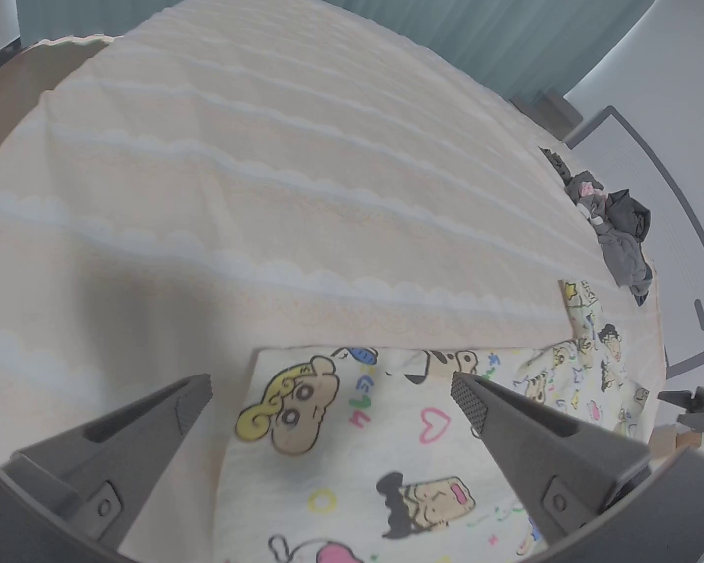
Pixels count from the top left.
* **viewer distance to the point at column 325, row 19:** 0.421 m
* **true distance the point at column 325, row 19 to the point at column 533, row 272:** 0.690 m
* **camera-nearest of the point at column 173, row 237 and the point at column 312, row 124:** the point at column 173, row 237
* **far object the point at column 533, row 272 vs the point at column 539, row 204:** the point at column 539, row 204
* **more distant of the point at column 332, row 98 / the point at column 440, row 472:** the point at column 332, row 98
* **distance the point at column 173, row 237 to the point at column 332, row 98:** 0.241 m
